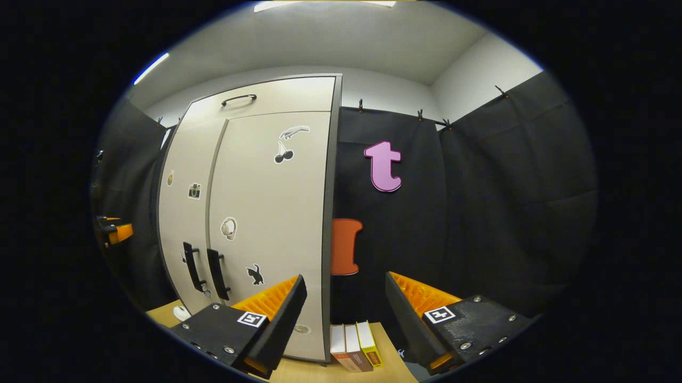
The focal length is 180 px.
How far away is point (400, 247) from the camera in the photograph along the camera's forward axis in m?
0.858

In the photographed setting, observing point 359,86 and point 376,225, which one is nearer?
point 376,225

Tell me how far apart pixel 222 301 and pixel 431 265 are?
40.85 inches

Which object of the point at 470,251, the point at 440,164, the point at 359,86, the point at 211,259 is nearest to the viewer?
the point at 211,259

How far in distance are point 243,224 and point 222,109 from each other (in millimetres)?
371

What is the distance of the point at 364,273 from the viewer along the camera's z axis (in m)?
0.823

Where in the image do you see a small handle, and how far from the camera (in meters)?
(238,99), 0.332 meters

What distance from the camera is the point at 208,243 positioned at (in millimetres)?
275

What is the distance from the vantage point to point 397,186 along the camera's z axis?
2.962 feet

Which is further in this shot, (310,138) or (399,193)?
(399,193)

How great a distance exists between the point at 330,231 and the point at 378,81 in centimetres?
222.2

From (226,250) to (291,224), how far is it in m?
0.168

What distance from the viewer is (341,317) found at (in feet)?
2.553

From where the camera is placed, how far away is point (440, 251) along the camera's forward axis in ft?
2.797

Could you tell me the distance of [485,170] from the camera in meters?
0.632

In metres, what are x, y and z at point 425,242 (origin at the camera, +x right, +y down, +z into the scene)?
(0.486, 0.311, 0.863)

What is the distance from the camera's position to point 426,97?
172.0 cm

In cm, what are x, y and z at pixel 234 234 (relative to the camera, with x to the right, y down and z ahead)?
(-21.7, 8.9, 28.7)
